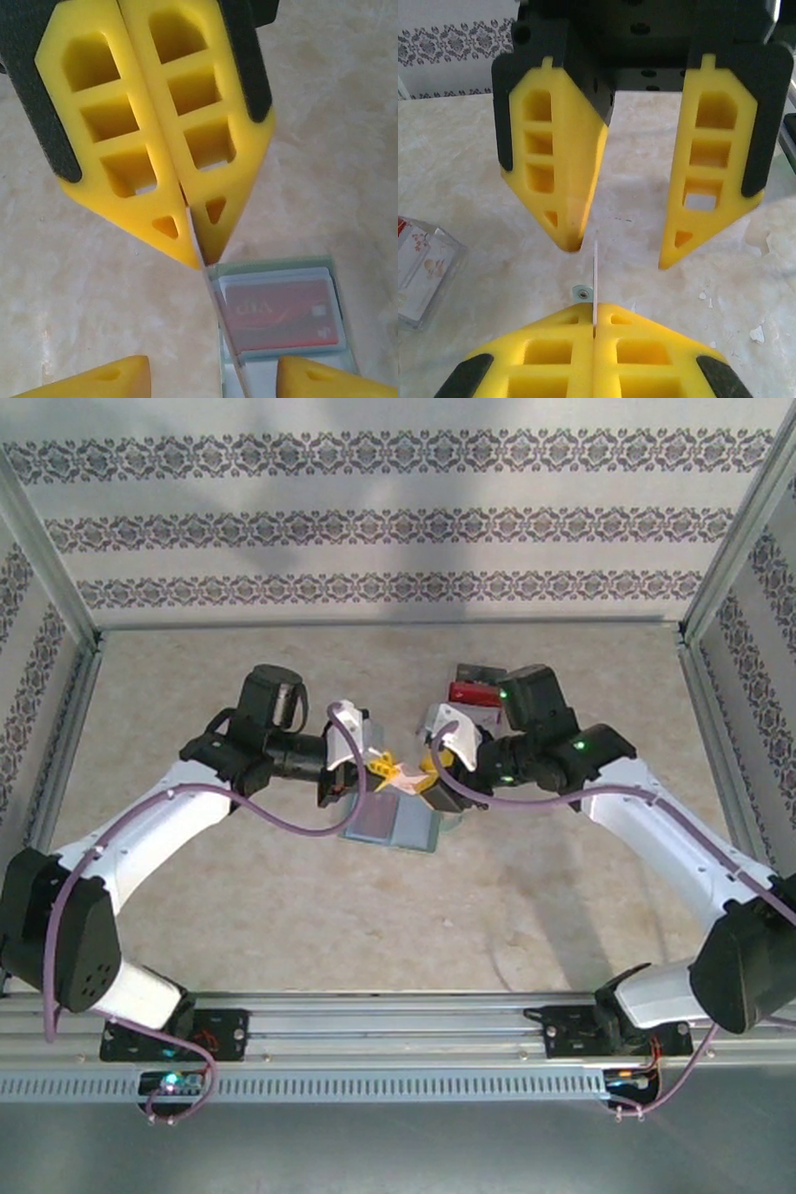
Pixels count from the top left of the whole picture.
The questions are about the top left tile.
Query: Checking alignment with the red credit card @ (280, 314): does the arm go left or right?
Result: right
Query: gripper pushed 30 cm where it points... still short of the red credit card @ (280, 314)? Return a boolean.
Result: False
